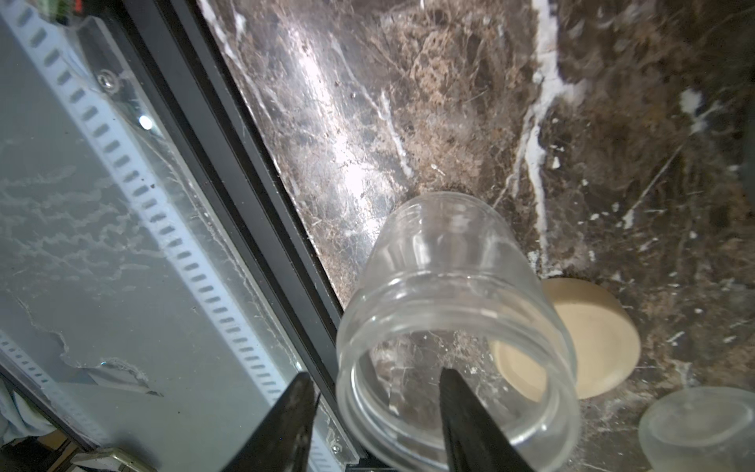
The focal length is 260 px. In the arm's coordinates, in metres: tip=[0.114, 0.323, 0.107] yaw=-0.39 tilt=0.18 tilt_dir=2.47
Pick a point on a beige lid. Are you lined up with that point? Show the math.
Beige lid: at (596, 320)
Where the gripper would land: (402, 253)
Gap right in the picture ≈ 0.116 m
Gap up in the picture ≈ -0.019 m
Picture right, in the arm's axes = (cos(yaw), sin(yaw)) = (cos(-0.39), sin(-0.39)) = (0.925, -0.380)
Picture up, in the arm's axes = (-sin(yaw), cos(yaw)) = (0.380, 0.925)
Move = gap right × picture right + gap up × picture up = 0.116 × (0.925, -0.380) + (-0.019) × (0.380, 0.925) = (0.100, -0.062) m
Goal = tip + move = (0.114, 0.323) + (0.100, -0.062) = (0.214, 0.261) m
Length of the move = √(0.100² + (-0.062)²) = 0.118 m
Lined up (within 0.02 m)? 0.118 ≥ 0.02, so no
